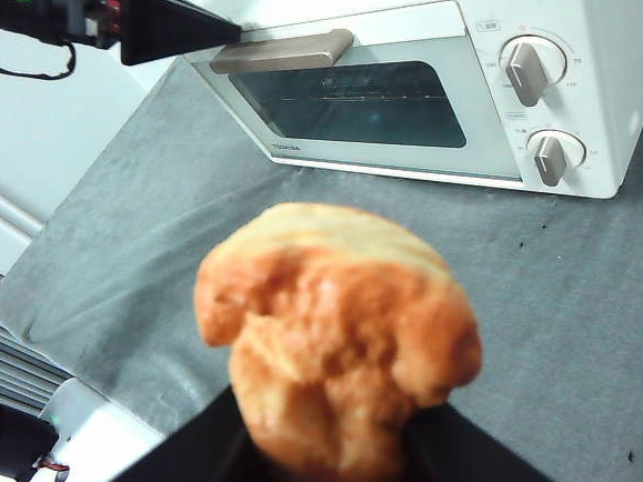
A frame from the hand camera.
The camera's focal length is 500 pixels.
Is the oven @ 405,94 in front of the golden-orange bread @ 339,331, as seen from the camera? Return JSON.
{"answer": false}
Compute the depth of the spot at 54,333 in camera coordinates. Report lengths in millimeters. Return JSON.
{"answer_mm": 648}
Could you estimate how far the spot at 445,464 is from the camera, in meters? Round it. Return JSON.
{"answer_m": 0.07}
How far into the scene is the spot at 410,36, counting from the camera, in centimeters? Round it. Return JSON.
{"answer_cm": 31}
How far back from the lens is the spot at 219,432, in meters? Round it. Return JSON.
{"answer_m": 0.08}
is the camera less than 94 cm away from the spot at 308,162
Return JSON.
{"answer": true}
